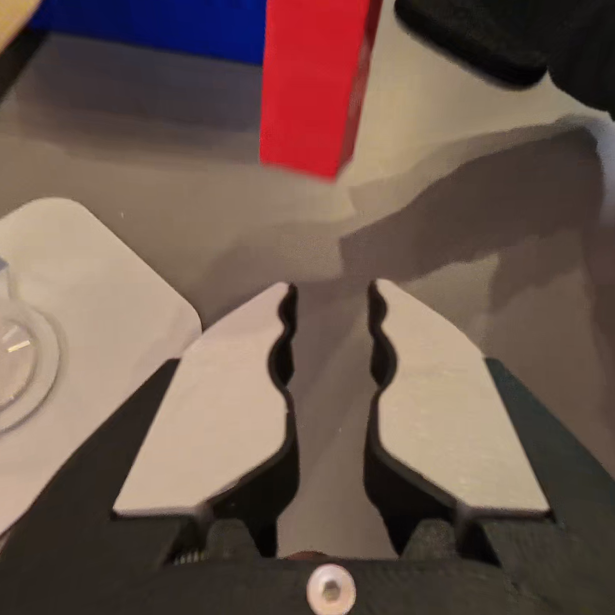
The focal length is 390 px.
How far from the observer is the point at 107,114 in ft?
1.127

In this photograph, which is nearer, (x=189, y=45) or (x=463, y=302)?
(x=463, y=302)

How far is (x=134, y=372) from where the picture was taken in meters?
0.263

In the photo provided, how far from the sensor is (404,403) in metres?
0.079

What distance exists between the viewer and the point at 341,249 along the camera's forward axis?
31.8 cm

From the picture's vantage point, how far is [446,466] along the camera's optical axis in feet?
0.217

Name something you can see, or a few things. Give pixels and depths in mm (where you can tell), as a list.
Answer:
- clear-footed white stand [19, 357]
- red block [322, 30]: 125 mm
- grey table [170, 166]: 331 mm

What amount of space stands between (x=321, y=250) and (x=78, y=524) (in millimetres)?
270

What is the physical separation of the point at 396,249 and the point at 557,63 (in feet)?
0.630

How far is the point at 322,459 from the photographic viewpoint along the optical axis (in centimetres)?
25.5

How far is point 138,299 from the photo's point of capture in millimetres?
282

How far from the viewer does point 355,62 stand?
0.128 m

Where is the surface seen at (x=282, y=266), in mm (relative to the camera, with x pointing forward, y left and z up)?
(306, 18, 31)

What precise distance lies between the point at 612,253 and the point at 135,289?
41.0cm

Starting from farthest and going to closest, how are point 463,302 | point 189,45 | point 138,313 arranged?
point 189,45, point 463,302, point 138,313

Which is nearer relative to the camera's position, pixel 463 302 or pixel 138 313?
pixel 138 313

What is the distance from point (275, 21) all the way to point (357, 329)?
0.203m

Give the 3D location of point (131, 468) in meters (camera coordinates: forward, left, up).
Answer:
(0.069, 0.030, -0.028)
